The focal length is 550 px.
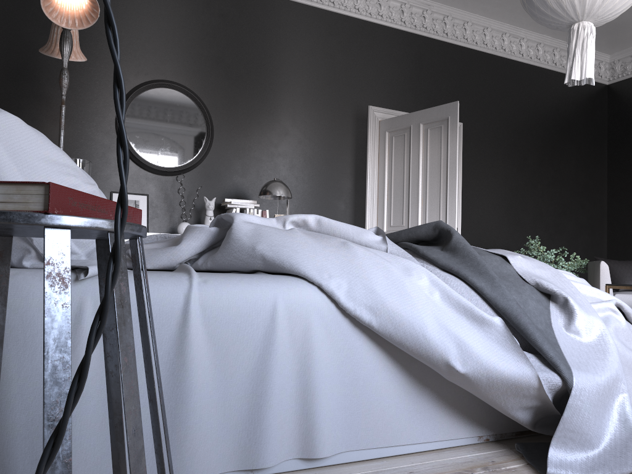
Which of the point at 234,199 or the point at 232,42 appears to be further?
the point at 232,42

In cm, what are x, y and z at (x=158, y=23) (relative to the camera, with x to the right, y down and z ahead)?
(-152, -217, 529)

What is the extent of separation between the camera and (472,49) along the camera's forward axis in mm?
7055

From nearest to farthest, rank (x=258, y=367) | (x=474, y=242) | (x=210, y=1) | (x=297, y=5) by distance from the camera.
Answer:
(x=258, y=367) < (x=210, y=1) < (x=297, y=5) < (x=474, y=242)

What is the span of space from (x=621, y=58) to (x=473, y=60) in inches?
102

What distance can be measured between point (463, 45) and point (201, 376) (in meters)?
6.58

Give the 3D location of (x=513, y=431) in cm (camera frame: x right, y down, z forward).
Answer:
(72, 67, 201)

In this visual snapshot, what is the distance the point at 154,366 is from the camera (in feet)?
4.76

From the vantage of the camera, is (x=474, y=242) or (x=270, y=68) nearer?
(x=270, y=68)

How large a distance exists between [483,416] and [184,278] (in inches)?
46.0

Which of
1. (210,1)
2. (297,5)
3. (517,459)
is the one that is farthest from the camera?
(297,5)

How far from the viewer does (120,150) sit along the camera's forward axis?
0.30m

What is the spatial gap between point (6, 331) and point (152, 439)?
0.45 meters

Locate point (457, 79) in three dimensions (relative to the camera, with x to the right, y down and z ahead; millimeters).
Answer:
(1785, -2126, 6925)

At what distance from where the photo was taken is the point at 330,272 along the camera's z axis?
67.7 inches

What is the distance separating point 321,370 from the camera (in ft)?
5.43

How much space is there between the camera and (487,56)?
717cm

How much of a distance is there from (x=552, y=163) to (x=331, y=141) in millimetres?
3495

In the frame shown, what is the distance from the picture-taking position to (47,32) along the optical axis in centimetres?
485

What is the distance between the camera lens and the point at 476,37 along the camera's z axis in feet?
23.0

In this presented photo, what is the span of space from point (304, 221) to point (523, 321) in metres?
0.86

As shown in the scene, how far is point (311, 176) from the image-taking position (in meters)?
5.98

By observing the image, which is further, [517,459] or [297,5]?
[297,5]
